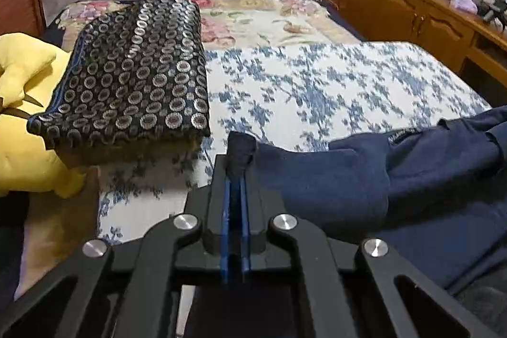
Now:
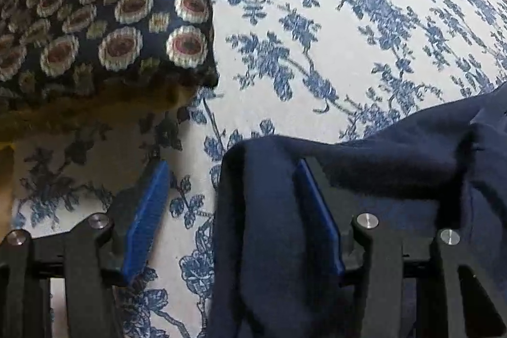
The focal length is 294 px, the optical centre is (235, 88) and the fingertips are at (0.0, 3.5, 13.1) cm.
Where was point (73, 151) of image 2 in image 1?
[136, 170]
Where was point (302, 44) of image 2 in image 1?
[260, 123]
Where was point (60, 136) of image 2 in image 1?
[128, 163]
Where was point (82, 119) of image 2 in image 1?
[144, 153]
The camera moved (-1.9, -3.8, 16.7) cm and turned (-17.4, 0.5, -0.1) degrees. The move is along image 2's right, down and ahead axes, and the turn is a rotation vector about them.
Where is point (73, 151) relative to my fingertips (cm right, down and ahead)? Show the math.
Match in image 1: (136, 170)
Lens distortion: significant, but it mostly cancels in the depth
Corrected for the turn = (136, 170) rotated by (17.4, -0.5, 0.1) degrees = (137, 79)
Disparity in y = 79 − 151 = -72 px
Pixels from centre = 79 − 88 = -9 px
Depth = (focal length × move down − pixels from centre × move ahead) ÷ disparity = (294 × (-3.8) − (-9) × 16.7) ÷ (-72) = (-1117.2 − (-150.3)) ÷ (-72) = -966.9 ÷ (-72) = 13.4 cm
Right of the camera ≈ -8.4 cm
Down from the camera ≈ 3.3 cm
Offset = (right, down, depth) − fingertips = (-8.4, 3.3, 13.4) − (0.0, 3.5, 13.1) = (-8.4, -0.2, 0.3) cm
Between the fingers? no
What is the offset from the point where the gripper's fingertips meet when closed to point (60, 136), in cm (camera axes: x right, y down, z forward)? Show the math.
Match in image 1: (128, 163)
Lens distortion: too large to triangulate
Estimated depth ≈ 14.4 cm
Right of the camera ≈ -9.9 cm
Down from the camera ≈ 2.7 cm
Offset = (right, down, depth) − fingertips = (-9.9, 2.7, 14.4) − (0.0, 3.5, 13.1) = (-9.9, -0.8, 1.3) cm
Between the fingers? no
